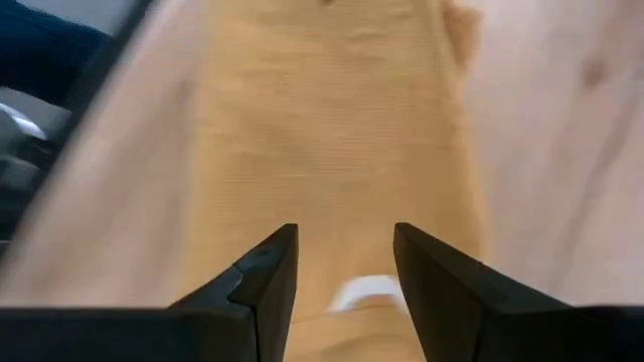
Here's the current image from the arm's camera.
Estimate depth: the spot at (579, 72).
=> It's 21.0 cm away.
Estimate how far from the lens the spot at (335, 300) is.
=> Depth: 18.9 cm.
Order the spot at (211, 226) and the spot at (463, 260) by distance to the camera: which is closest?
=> That would be the spot at (463, 260).
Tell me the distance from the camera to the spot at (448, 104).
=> Looks like 20.6 cm.
